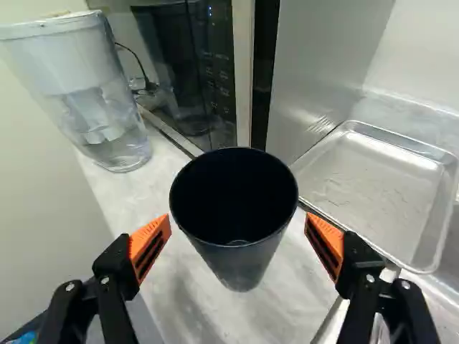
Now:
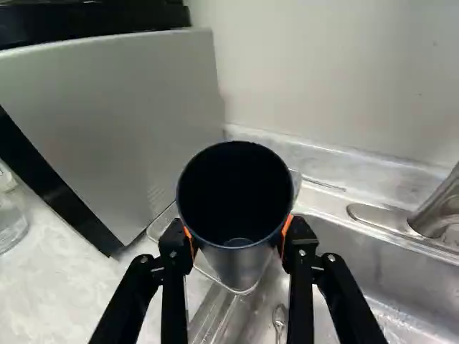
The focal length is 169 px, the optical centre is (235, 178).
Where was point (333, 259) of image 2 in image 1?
on the gripper
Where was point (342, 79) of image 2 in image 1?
out of view
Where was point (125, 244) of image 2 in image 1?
hidden
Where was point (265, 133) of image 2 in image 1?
[417, 99]
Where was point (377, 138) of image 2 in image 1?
out of view
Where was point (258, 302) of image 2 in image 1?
hidden
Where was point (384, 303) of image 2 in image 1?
out of view
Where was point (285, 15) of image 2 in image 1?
out of view
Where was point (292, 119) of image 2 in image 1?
out of view
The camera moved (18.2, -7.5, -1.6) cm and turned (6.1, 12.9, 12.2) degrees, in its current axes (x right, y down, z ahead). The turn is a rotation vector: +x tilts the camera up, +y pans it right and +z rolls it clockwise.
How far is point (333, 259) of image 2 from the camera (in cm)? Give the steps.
In image 1: it moves with the camera, so can't triangulate
Depth ≈ 11.6 cm
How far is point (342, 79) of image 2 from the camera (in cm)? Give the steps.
In image 1: out of view, so can't triangulate
Depth ≈ 32.4 cm
